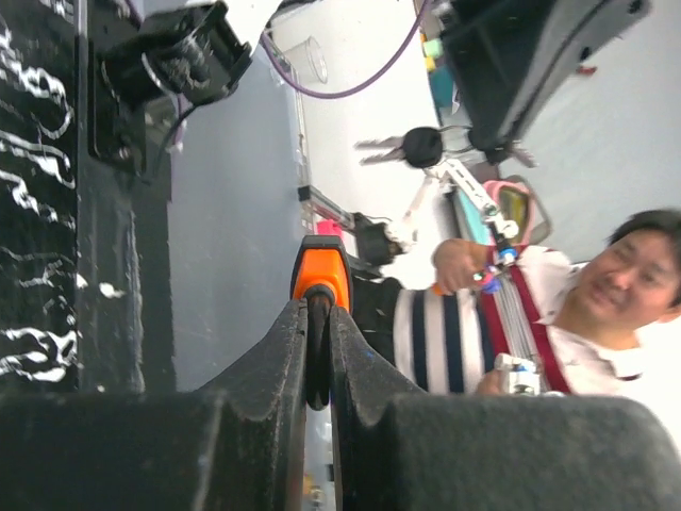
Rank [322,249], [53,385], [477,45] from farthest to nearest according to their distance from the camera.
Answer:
[53,385]
[477,45]
[322,249]

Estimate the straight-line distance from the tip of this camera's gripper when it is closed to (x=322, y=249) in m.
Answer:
0.032

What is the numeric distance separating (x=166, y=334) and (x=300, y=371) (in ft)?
1.374

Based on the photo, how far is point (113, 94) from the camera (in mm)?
448

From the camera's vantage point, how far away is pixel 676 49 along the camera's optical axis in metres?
2.525

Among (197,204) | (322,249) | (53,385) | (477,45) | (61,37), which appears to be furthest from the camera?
(197,204)

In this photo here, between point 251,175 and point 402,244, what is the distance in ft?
1.810

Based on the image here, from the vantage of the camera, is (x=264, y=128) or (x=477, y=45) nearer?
(x=477, y=45)

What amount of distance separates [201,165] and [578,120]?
2.608m

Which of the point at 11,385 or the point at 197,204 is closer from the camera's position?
the point at 11,385

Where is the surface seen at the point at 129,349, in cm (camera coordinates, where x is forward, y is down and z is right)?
(42.1, 8.8, -19.8)

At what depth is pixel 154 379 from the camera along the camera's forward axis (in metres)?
0.446

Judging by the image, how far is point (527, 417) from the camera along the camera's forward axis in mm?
33

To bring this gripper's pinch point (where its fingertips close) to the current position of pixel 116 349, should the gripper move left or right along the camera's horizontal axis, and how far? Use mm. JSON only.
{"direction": "left", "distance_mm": 196}

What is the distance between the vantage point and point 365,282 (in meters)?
1.182

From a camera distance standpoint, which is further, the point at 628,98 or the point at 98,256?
the point at 628,98

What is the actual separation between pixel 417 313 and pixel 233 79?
0.786 m

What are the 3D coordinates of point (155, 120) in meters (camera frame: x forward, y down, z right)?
(0.503, -0.149, -0.205)

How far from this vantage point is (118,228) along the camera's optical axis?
43.2cm

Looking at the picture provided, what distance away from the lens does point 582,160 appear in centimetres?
255.0

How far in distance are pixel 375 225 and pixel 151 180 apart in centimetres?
73.1

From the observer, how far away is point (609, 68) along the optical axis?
262.3cm

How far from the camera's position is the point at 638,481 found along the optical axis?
0.030 metres

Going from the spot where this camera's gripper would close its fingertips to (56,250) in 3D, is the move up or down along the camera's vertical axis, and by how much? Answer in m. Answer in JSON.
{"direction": "up", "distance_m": 0.023}

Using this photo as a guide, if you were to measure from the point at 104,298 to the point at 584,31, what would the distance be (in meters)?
0.406

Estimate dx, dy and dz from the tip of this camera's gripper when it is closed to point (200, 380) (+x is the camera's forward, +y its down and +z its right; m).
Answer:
(0.364, 0.122, -0.151)

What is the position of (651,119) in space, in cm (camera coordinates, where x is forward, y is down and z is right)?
(247.8, -72.0, 165.0)
